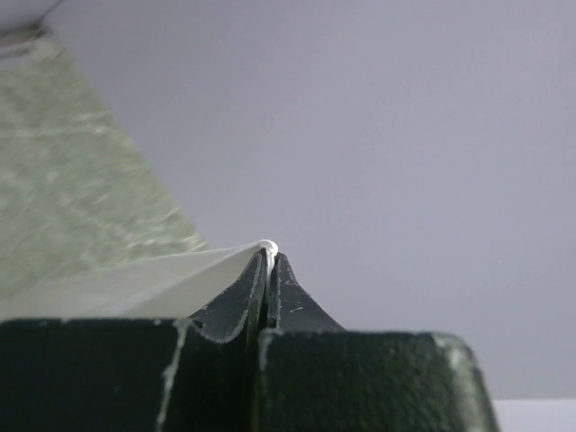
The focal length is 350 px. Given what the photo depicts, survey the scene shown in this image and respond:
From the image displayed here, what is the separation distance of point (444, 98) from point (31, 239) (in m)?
0.631

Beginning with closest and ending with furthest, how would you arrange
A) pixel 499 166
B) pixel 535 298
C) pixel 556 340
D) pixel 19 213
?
pixel 19 213 → pixel 499 166 → pixel 535 298 → pixel 556 340

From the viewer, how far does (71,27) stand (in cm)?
59.3

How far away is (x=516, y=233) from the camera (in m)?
0.617

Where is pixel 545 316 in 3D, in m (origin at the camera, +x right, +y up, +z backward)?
(0.525, -0.199, -0.705)

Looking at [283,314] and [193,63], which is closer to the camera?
[283,314]

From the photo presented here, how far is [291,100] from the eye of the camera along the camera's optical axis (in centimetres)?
57.7

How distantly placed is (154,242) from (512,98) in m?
0.649

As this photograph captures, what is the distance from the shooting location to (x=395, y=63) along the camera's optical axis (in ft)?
1.672

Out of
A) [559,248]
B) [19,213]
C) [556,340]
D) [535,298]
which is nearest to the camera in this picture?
[19,213]

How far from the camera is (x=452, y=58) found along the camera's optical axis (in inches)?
19.20

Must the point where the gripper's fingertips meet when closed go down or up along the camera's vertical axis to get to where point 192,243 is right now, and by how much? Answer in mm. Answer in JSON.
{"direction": "down", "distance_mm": 38}

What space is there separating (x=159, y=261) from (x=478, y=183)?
57.9 centimetres

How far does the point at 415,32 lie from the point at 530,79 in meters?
0.171

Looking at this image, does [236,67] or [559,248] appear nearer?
[236,67]

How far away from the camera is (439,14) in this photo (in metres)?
0.464

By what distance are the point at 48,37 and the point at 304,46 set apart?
17.74 inches

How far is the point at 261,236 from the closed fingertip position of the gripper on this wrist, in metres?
0.617

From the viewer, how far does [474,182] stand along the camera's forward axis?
1.912 feet

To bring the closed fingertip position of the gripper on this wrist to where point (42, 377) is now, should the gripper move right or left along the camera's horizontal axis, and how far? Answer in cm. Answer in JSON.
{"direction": "left", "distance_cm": 1.6}

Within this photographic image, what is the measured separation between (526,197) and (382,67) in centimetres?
32.1

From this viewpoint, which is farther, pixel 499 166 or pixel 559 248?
pixel 559 248

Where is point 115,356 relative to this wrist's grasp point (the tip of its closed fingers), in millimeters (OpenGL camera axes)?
(-10, 5, 117)

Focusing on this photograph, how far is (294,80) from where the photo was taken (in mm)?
558

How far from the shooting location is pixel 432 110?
0.534 metres

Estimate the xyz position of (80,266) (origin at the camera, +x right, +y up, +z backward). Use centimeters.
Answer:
(-32.1, -7.6, -54.4)

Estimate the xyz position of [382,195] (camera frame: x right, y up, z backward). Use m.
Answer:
(0.174, 0.041, -0.638)
